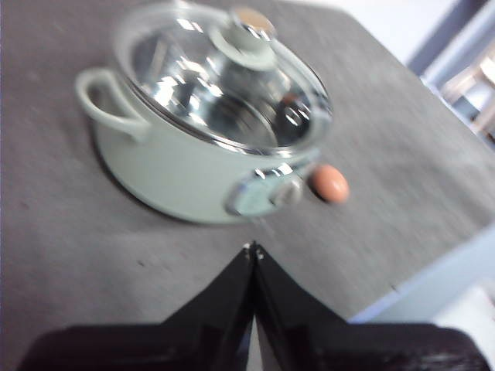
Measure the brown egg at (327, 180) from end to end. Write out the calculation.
True size ≈ 6.2 cm
Opposite edges: (315, 169), (346, 199)
Size in pixels = √((346 - 315)² + (199 - 169)²) = 43 px
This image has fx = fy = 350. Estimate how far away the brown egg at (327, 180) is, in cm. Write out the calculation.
Depth = focal length × true size / size in pixels = 350 × 6.2 / 43 = 50.5 cm
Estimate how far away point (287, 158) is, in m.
0.318
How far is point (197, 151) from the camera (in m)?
0.289
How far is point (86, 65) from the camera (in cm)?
49.1
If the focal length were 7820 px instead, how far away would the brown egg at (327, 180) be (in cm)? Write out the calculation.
Depth = focal length × true size / size in pixels = 7820 × 6.2 / 43 = 1127.5 cm
